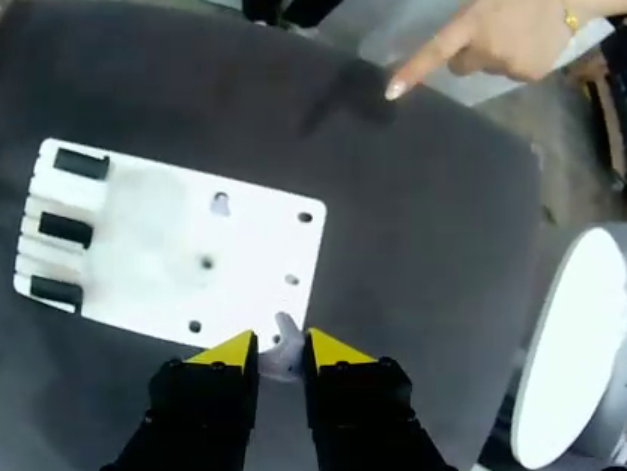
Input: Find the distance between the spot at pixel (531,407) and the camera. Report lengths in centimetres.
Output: 43.4 centimetres
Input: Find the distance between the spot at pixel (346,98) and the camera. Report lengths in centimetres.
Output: 31.9 centimetres
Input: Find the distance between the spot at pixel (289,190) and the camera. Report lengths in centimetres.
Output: 30.1 centimetres
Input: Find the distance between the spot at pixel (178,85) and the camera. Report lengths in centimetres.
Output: 26.8 centimetres
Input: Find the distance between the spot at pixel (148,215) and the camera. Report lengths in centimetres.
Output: 25.7 centimetres
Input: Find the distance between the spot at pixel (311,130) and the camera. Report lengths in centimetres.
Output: 30.8 centimetres
